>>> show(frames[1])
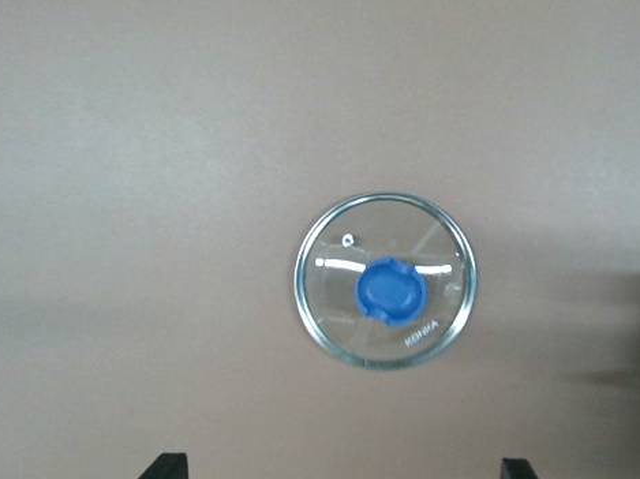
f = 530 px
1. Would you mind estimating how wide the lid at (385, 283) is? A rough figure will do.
Best guess: 17 centimeters.
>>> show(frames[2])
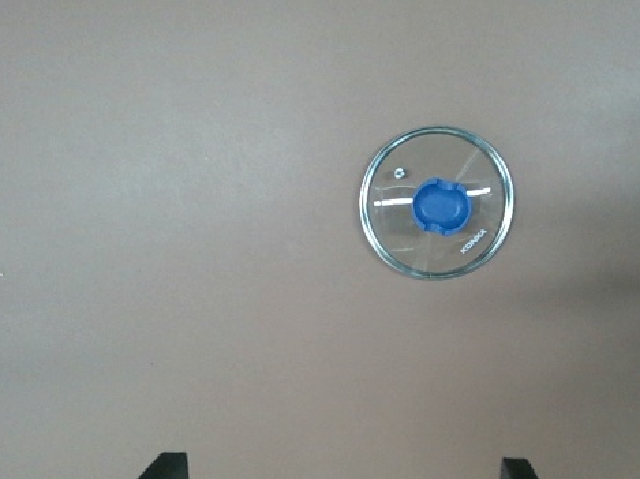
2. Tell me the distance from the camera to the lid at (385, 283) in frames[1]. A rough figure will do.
The depth is 45 centimeters.
